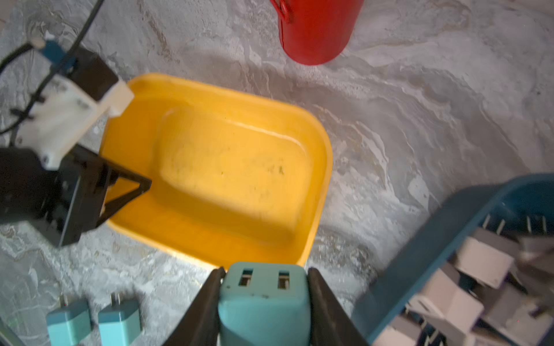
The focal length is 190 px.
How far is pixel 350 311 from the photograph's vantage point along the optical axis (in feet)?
0.74

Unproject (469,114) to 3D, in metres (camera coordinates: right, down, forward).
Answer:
(0.225, -0.059, 0.216)

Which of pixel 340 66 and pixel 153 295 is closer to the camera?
pixel 340 66

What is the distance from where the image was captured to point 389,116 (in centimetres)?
23.0

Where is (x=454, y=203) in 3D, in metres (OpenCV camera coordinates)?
(0.194, 0.032, 0.202)

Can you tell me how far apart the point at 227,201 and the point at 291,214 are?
8.4cm

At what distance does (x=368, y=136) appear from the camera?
9.15 inches

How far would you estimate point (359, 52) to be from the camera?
23.9 cm

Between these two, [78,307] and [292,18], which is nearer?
[292,18]

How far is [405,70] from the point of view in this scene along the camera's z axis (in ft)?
0.75

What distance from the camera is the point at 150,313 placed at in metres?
0.27

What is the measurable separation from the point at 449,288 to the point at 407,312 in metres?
0.05

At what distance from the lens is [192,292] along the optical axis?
0.26 meters

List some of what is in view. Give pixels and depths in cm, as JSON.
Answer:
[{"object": "teal plastic plug", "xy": [263, 296], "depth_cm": 7.3}, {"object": "blue plastic bin", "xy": [434, 254], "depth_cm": 17.1}, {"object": "oblong yellow plastic tub", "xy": [327, 168], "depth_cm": 17.8}]

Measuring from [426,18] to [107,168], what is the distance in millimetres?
369

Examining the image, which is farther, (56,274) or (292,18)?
(56,274)

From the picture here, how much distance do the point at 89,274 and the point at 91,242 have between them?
0.144ft

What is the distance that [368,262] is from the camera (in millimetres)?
225
